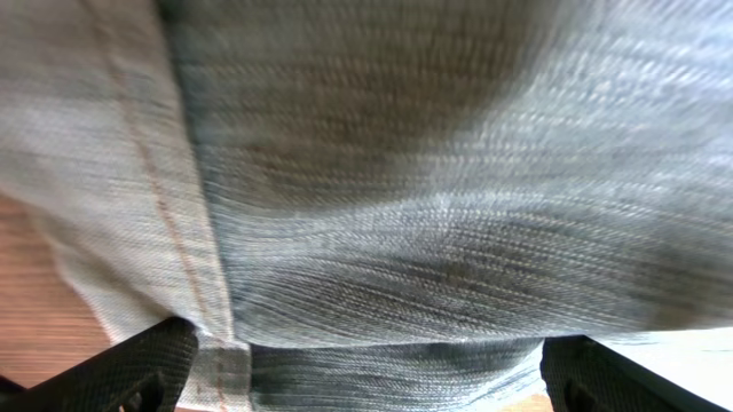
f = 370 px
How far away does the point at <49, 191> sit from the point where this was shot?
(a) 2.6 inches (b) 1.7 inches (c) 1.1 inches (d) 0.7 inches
(a) 2.6 inches
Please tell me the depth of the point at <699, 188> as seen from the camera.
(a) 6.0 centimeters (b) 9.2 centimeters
(a) 6.0 centimeters
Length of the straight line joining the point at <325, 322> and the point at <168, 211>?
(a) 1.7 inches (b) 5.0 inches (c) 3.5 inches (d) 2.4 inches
(a) 1.7 inches
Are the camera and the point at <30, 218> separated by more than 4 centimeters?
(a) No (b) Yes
(b) Yes
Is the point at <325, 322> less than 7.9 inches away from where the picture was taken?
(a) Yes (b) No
(a) Yes
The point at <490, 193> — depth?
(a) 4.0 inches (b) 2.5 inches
(b) 2.5 inches
